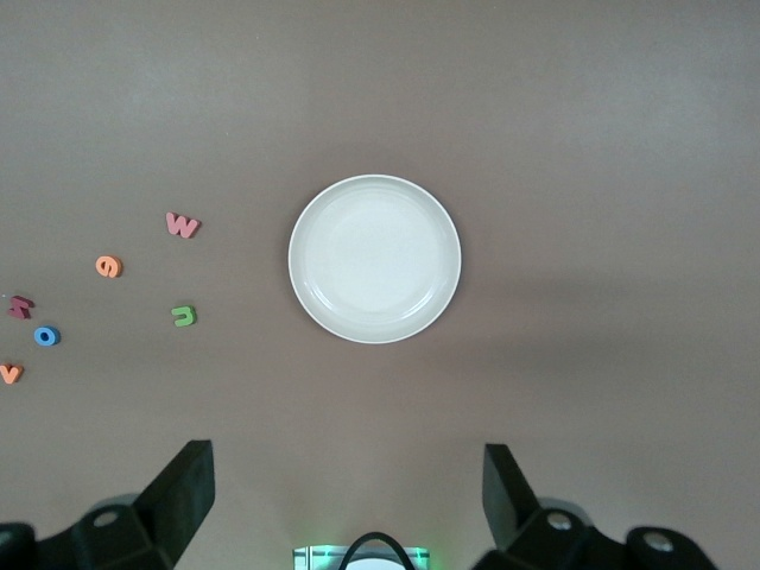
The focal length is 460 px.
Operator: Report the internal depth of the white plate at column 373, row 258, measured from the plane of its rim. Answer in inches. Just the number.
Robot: 0.6
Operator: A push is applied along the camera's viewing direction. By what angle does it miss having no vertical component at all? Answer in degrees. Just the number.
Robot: 76
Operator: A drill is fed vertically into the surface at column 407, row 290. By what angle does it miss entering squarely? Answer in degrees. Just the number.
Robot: 3
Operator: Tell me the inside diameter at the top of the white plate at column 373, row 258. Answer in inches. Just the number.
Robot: 7.3
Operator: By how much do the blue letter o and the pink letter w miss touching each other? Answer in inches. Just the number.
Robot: 7.7
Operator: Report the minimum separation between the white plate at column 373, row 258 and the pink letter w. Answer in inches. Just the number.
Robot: 4.3
